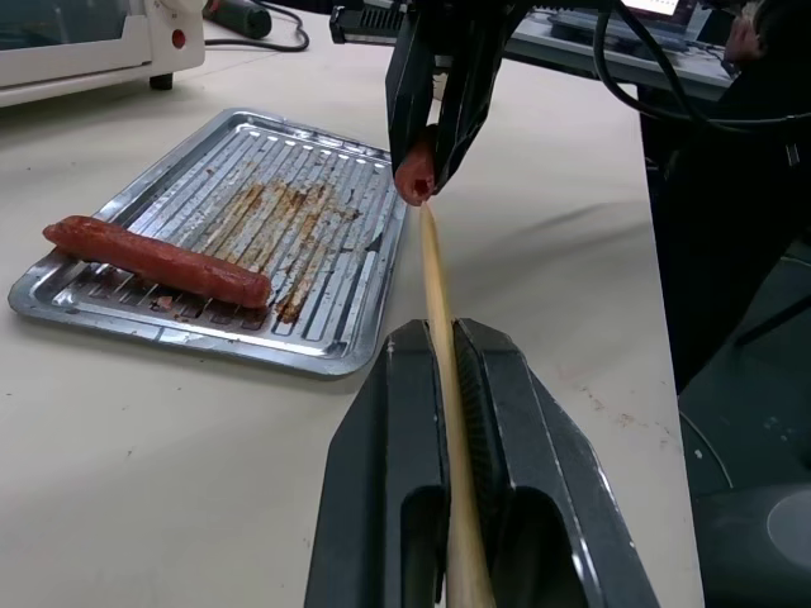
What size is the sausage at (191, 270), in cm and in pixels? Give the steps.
Physical span: about 9.6 cm
Opposite edges: (49, 226), (269, 295)
Span in pixels = sqrt((269 - 49)^2 + (295 - 226)^2) = 231 px
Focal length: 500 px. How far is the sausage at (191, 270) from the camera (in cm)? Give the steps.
Distance = focal length * physical span / span in pixels = 500 * 9.6 / 231 = 20.8 cm
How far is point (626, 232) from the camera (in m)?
0.34
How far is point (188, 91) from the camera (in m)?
0.42
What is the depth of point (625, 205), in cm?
38.6
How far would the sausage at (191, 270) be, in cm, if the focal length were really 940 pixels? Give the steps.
Distance = focal length * physical span / span in pixels = 940 * 9.6 / 231 = 39.1 cm
